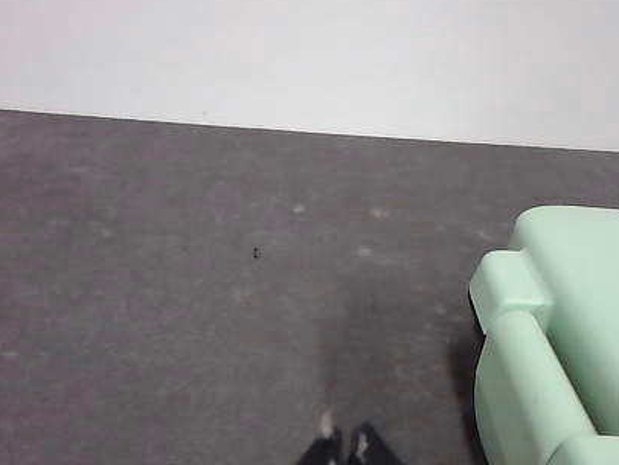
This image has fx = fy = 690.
**Please identify which of pixel (x=374, y=302) and pixel (x=366, y=389) is nearest the camera.**
Pixel (x=366, y=389), by the look of it.

**Distance of pixel (x=29, y=337) from the lens?**
Somewhere near 36.6 cm.

**Does pixel (x=66, y=44) appear closer to the camera than pixel (x=192, y=395) in this picture? Answer yes or no.**
no

**camera distance: pixel (x=34, y=355) less than pixel (x=449, y=99)? Answer yes or no.**
yes

